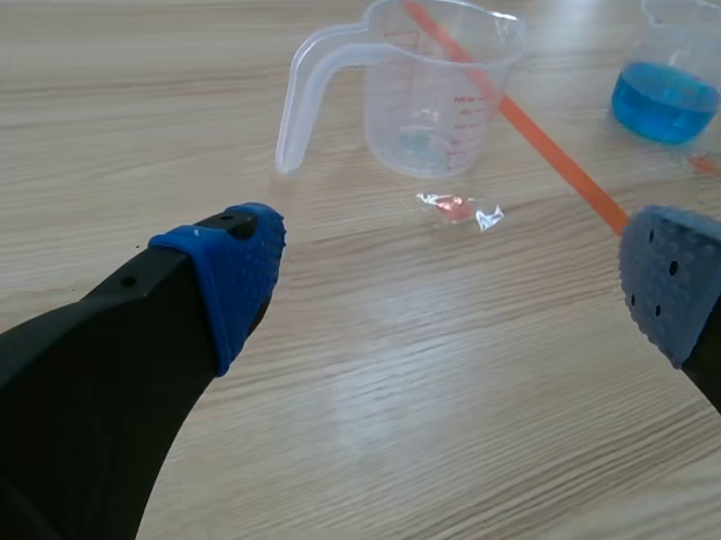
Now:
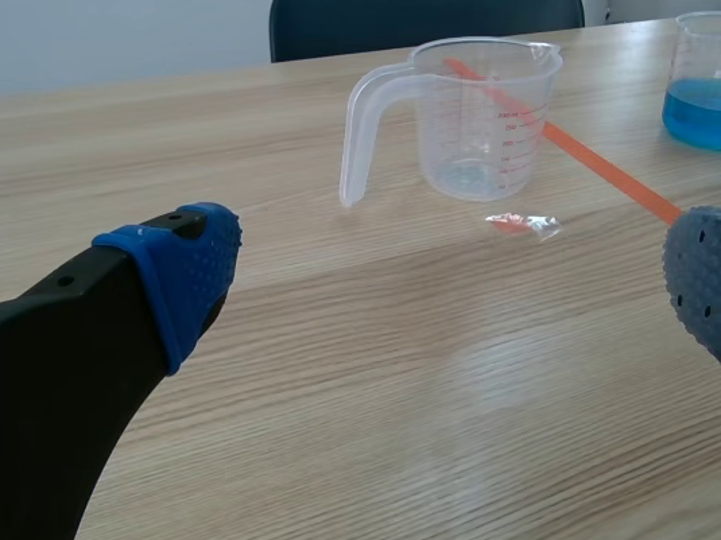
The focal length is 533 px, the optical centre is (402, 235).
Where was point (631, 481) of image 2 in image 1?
[546, 502]
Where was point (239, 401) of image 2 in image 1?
hidden
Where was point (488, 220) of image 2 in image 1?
[431, 201]
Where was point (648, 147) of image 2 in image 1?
[595, 130]
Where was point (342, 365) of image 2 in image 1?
[270, 364]
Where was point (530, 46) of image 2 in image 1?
[494, 17]
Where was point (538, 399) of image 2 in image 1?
[466, 411]
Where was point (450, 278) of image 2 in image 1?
[388, 267]
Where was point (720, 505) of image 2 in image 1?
[622, 527]
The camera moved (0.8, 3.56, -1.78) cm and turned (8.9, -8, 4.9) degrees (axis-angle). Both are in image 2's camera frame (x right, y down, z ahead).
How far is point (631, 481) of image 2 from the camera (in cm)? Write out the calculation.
Same point in image 1: (546, 502)
Lens distortion: small
With the camera's turn undone = (546, 502) rotated by (-8.9, 8, -4.9) degrees = (679, 615)
Shift in y = 615 - 481 = 134 px
Pixels from centre = 615 - 235 = 380 px
Depth = (focal length × move down - pixels from centre × move ahead) / shift = (533 × 3.56 - 380 × (-1.78)) / 134 = (1897.48 - (-676.4)) / 134 = 2573.88 / 134 = 19.2 cm
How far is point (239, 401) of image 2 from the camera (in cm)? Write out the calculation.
Same point in image 1: hidden, so can't triangulate
Estimated depth ≈ 22.4 cm
